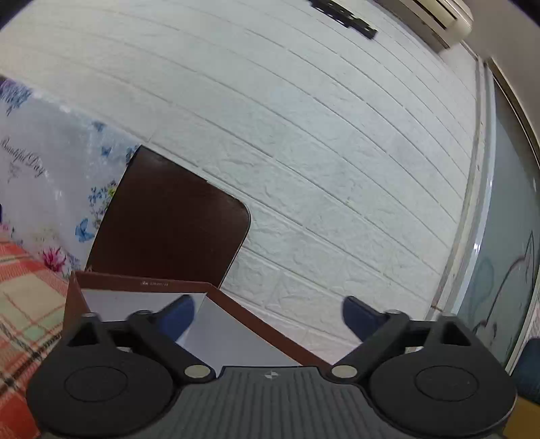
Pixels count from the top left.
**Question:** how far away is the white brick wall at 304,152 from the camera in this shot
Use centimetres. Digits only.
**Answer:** 38.0

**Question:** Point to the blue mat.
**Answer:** Not in view

